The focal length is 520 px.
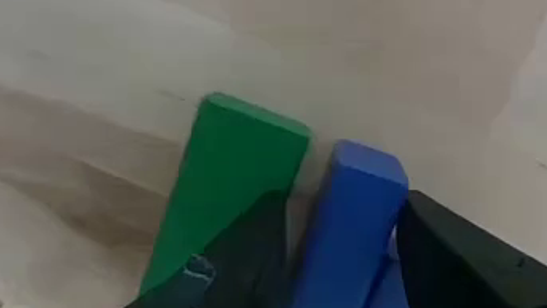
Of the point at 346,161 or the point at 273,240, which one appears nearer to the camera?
the point at 273,240

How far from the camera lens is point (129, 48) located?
0.125 meters

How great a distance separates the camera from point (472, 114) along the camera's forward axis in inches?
4.68

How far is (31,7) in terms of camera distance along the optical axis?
0.411 feet

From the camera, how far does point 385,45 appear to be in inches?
4.64

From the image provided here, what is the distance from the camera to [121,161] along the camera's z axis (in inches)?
5.14

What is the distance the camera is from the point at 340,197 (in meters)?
0.103

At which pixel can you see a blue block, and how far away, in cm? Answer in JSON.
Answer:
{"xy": [345, 221], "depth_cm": 10.4}

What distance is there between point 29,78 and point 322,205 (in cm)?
7.9

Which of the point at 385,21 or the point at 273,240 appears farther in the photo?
the point at 385,21

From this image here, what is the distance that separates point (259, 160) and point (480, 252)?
5.2cm

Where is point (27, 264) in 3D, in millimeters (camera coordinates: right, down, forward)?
(-63, 28, 139)

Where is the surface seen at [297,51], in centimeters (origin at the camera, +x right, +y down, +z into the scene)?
(0.6, -2.4, 12.0)

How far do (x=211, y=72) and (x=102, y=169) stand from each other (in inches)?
1.45

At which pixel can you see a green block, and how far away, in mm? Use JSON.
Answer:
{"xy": [235, 171], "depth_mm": 114}

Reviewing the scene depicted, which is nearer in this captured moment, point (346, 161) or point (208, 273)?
point (208, 273)

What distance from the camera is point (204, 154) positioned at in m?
0.113

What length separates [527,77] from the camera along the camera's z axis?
116 mm
